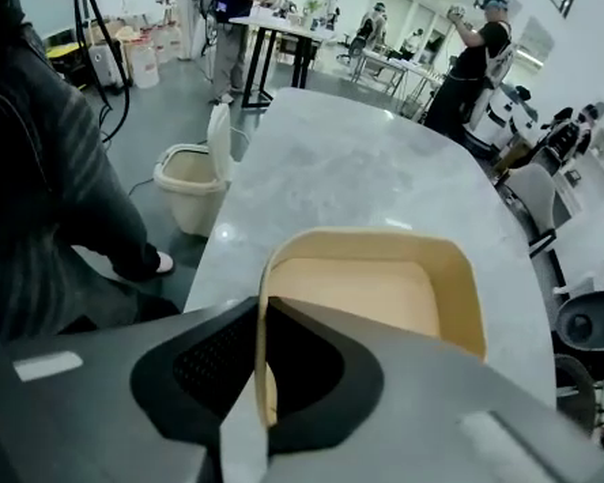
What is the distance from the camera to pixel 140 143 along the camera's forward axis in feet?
3.40

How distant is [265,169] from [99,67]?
2.42 metres

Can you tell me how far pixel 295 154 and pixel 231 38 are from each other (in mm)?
1648

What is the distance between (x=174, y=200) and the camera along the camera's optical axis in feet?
2.11

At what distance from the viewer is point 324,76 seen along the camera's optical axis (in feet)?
7.69

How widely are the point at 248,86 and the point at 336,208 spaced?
1.61 metres

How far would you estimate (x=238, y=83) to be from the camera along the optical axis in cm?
151.4

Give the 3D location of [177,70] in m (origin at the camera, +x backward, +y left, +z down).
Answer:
(-1.569, 1.396, -1.943)

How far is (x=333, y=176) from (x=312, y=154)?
2.06 inches

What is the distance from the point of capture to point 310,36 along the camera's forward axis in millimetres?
906

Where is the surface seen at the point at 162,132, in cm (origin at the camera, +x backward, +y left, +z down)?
(-112.7, 99.6, -75.7)

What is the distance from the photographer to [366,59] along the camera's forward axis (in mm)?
2177

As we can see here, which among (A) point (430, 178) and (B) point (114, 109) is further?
(B) point (114, 109)

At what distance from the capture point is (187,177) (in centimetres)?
73.2

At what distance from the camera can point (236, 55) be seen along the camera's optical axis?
1.17m

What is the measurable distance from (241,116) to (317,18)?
94.8 cm

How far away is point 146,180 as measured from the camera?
3.085ft

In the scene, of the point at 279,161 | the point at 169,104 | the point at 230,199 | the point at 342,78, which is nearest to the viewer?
the point at 230,199

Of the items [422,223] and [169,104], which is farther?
[169,104]

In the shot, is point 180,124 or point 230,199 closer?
point 230,199

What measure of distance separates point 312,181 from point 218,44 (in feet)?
5.74

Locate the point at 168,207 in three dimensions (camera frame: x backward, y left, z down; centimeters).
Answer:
(-91.3, 68.7, -15.4)

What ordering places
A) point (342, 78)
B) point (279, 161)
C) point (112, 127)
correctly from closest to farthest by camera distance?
point (279, 161)
point (112, 127)
point (342, 78)
